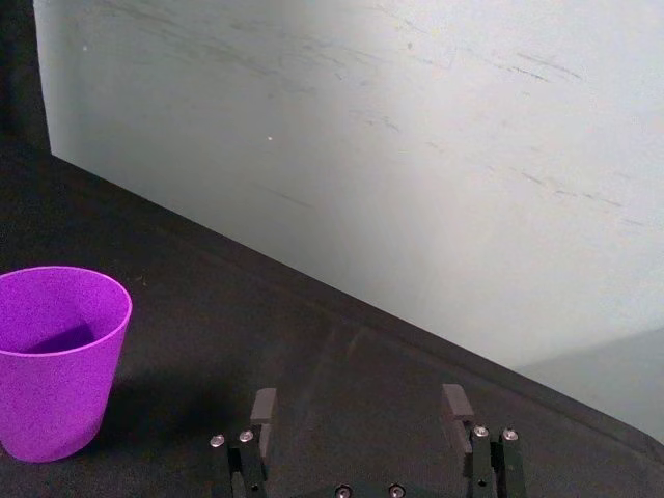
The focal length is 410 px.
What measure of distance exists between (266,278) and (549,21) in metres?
0.498

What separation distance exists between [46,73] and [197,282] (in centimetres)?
74.9

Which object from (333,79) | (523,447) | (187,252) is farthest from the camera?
(333,79)

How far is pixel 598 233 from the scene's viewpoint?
60.6 centimetres

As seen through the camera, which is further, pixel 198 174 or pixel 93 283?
pixel 198 174

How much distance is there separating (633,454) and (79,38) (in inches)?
40.36

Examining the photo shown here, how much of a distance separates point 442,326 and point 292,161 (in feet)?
1.319

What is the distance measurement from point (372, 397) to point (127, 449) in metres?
0.173

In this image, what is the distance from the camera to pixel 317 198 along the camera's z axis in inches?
28.59

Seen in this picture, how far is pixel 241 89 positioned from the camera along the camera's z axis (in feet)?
2.295

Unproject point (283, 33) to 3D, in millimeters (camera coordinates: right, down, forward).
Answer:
(-75, -343, 645)

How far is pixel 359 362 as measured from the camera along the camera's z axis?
0.345 metres

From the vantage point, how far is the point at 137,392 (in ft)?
0.858

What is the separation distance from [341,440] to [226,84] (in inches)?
24.63

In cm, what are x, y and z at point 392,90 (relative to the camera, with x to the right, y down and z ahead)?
(9.4, -24.4, 62.5)

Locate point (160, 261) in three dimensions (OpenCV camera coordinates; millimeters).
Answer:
(-159, 12, 379)

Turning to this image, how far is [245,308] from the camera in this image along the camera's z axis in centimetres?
36.0

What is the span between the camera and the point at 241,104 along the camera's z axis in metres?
0.709

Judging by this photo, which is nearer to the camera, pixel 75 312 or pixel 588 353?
pixel 75 312

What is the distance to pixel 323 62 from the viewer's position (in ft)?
2.107

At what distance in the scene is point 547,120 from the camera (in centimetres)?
57.4

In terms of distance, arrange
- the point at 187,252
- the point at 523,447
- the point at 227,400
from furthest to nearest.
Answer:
the point at 187,252 → the point at 523,447 → the point at 227,400

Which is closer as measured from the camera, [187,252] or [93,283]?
[93,283]
